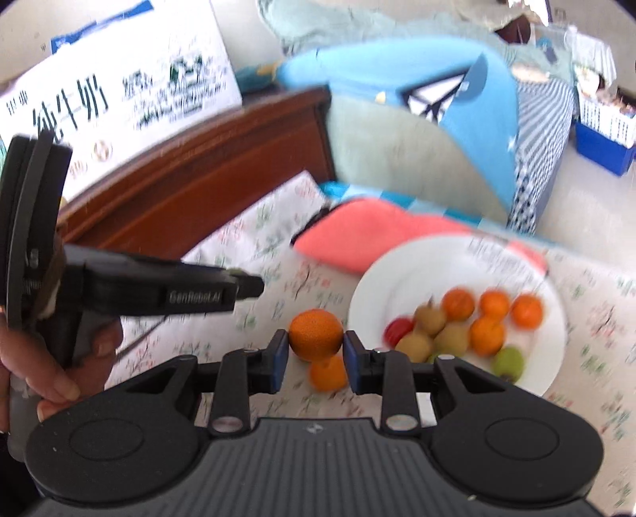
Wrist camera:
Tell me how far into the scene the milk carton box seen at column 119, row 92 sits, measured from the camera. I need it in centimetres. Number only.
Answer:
27.8
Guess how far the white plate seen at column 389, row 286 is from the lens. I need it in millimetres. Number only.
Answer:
282
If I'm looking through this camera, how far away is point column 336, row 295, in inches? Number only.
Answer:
12.2
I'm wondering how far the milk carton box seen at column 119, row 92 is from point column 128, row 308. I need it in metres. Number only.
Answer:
0.351
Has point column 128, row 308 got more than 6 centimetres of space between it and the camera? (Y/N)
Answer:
Y.
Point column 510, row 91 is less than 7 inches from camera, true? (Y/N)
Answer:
N.
